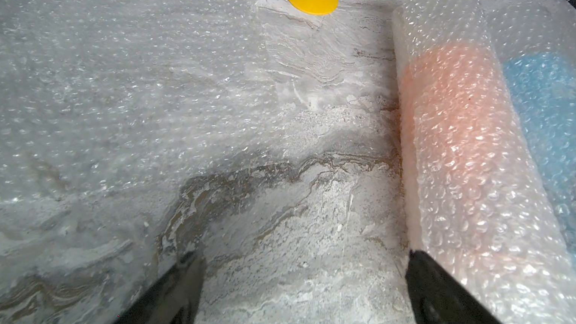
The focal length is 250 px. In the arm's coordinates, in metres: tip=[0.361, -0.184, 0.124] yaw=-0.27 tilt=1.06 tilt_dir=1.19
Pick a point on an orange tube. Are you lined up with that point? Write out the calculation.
Orange tube: at (461, 145)
Going straight down, the gripper lands at: (278, 289)
Gap right in the picture ≈ 0.130 m
Gap up in the picture ≈ 0.088 m
Picture right, in the arm's axes = (cos(yaw), sin(yaw)) = (cos(-0.27), sin(-0.27)) = (0.964, -0.267)
Picture up, in the arm's axes = (-sin(yaw), cos(yaw)) = (0.267, 0.964)
Move = gap right · picture right + gap up · picture up = 0.130 · (0.964, -0.267) + 0.088 · (0.267, 0.964) = (0.149, 0.050) m
Target = tip + move = (0.361, -0.184) + (0.149, 0.050) = (0.510, -0.134) m
Length of the move = √(0.149² + 0.050²) = 0.157 m
Lined up (within 0.02 m)? 0.157 ≥ 0.02, so no
